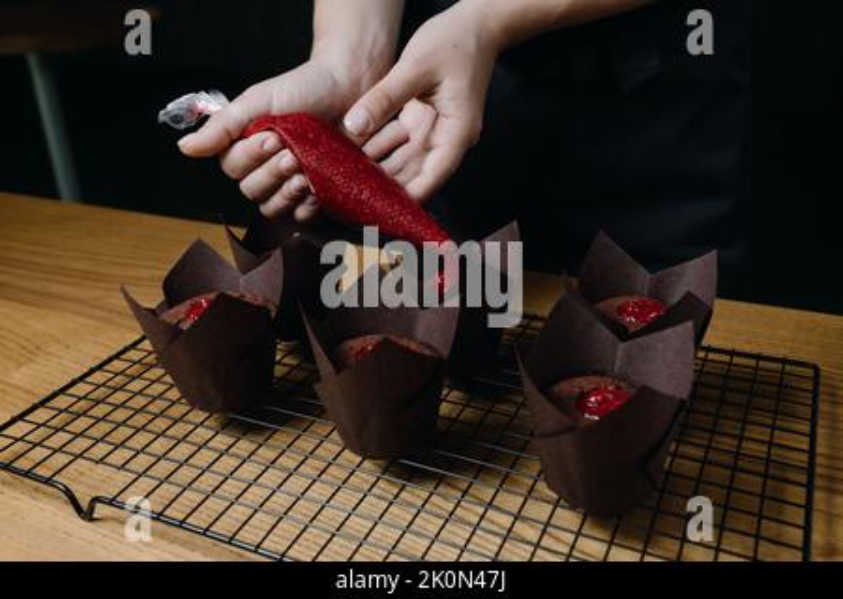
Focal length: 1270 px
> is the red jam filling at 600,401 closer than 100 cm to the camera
Yes.
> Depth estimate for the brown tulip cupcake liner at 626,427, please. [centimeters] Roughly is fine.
About 55 cm.
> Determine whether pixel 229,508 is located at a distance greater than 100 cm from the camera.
No.
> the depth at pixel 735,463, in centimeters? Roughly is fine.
About 61 cm.
